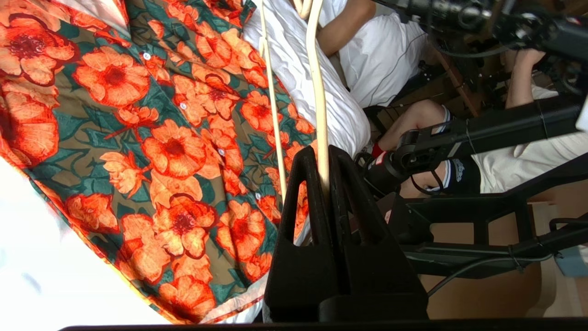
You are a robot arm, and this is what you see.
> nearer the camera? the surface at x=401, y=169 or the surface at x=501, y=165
The surface at x=401, y=169
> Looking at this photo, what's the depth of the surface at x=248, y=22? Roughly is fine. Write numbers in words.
Seventy-two centimetres
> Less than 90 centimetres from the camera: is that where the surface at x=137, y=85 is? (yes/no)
Yes
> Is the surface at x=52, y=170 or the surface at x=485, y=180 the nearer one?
The surface at x=52, y=170
